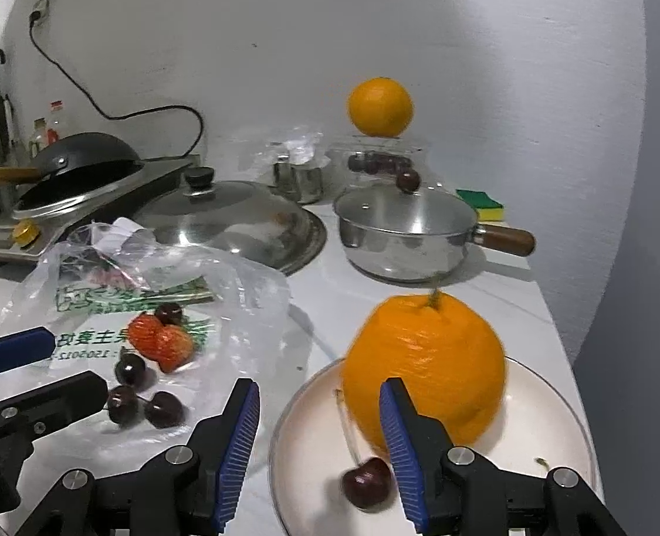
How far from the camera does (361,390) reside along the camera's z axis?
0.17 metres

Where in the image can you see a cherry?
(368, 483)

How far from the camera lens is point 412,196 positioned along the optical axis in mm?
397

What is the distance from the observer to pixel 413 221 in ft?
1.31

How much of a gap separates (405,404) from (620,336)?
0.46 metres

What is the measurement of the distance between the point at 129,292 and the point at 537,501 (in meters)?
0.39

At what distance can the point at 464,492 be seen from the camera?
62 mm

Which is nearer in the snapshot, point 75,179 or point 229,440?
point 229,440

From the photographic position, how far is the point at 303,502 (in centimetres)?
15.6

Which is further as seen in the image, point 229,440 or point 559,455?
point 559,455

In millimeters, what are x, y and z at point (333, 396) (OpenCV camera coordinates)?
(3, 81, 219)

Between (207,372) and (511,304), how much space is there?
0.983ft

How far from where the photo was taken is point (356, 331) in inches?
12.31

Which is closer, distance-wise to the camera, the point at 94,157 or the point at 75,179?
the point at 75,179

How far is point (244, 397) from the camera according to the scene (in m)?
0.10

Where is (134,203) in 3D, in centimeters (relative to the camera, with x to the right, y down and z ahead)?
(-31.3, -10.8, 51.6)

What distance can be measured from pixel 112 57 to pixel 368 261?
809 mm

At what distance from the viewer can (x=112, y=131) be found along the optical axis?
2.433 ft
